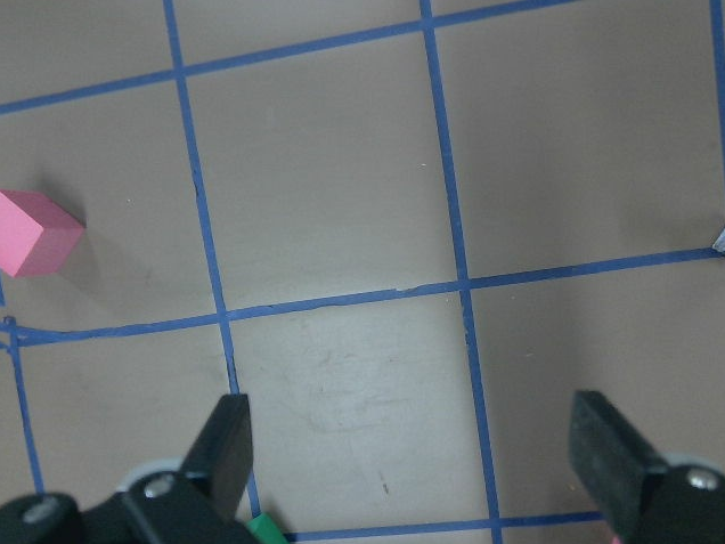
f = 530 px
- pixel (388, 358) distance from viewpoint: 20.3 inches
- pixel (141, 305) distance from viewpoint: 21.3 inches
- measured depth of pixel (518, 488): 20.2 inches
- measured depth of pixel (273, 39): 19.5 inches
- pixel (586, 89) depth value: 18.3 inches
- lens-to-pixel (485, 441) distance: 20.1 inches
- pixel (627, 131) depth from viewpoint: 18.3 inches
